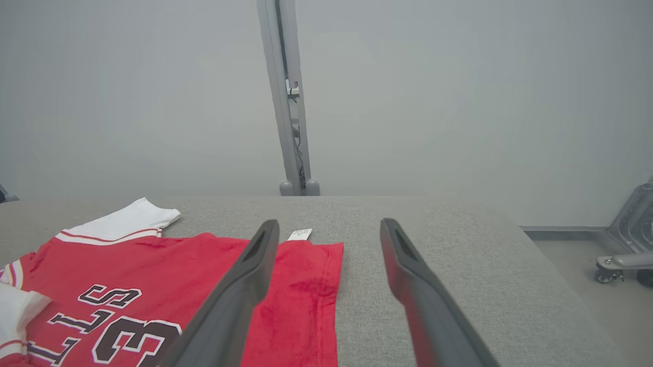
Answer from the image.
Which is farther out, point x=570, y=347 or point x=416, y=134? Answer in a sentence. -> From the camera's viewpoint, the farther of point x=570, y=347 and point x=416, y=134 is point x=416, y=134.
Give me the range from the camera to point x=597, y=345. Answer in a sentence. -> Judging by eye, point x=597, y=345 is 21.3 cm from the camera.
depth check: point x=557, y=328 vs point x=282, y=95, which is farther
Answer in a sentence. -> Of the two, point x=557, y=328 and point x=282, y=95, the farther is point x=282, y=95.
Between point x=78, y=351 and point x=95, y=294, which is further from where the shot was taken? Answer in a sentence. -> Out of point x=95, y=294 and point x=78, y=351, the one further from the camera is point x=95, y=294.
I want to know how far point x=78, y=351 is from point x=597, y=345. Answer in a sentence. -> Point x=78, y=351 and point x=597, y=345 sit about 46.1 cm from each other.
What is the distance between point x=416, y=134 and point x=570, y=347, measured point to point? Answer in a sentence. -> The vector from point x=416, y=134 to point x=570, y=347 has a length of 51.9 cm.
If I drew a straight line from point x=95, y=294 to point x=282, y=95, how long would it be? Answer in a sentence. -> The direct distance between point x=95, y=294 and point x=282, y=95 works out to 51.6 cm.
